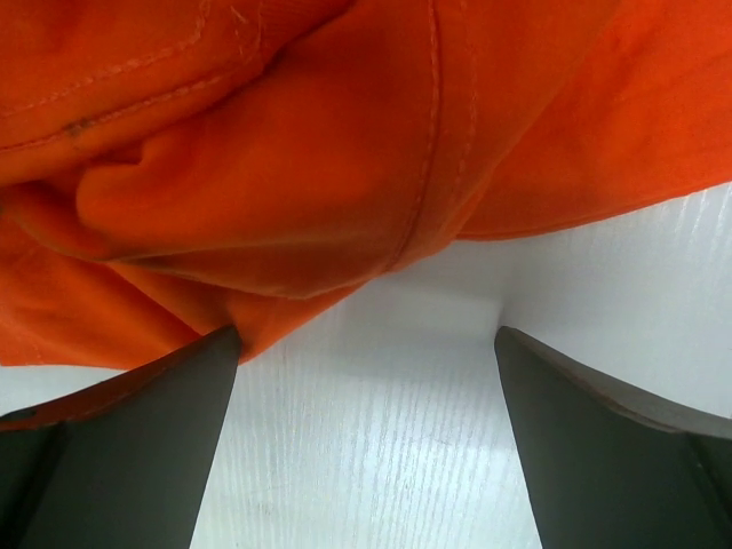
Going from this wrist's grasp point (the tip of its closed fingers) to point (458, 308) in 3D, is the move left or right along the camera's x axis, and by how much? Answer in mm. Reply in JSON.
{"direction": "right", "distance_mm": 32}

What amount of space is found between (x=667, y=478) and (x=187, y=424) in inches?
3.91

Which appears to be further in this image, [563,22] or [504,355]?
[504,355]

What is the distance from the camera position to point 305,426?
17.2 centimetres

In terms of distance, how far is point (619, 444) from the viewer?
0.077 m

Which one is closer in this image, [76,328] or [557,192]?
[557,192]

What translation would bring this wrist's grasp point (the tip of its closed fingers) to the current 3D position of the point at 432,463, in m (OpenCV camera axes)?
(0.027, 0.053, 0.021)

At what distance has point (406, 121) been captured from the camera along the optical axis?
0.091 metres

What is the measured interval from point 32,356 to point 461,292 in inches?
6.28

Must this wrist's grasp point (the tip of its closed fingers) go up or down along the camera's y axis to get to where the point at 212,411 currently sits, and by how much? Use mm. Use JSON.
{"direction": "down", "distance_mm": 20}

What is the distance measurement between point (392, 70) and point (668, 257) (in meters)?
0.105

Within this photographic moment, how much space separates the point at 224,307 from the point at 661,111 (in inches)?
5.36

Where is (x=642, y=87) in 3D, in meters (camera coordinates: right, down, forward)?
(0.073, -0.051, 0.117)

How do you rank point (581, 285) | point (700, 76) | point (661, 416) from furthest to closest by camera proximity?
point (581, 285)
point (700, 76)
point (661, 416)

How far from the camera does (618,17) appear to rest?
0.111m

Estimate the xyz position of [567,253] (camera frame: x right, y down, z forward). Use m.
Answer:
(0.063, -0.009, 0.140)

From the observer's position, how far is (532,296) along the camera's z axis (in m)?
0.145

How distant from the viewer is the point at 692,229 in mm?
133

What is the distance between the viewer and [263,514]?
0.190 m

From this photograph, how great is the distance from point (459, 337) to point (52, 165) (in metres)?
0.123

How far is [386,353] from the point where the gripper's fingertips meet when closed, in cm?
1.4

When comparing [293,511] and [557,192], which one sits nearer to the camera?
[557,192]

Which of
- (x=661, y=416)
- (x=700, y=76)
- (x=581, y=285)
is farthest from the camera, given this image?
(x=581, y=285)

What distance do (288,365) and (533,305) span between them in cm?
8.9

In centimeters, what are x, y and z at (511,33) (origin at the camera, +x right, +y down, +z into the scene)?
(2.9, -5.0, 9.0)

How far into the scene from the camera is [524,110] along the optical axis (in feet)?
0.310

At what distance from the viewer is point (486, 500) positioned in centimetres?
17.3
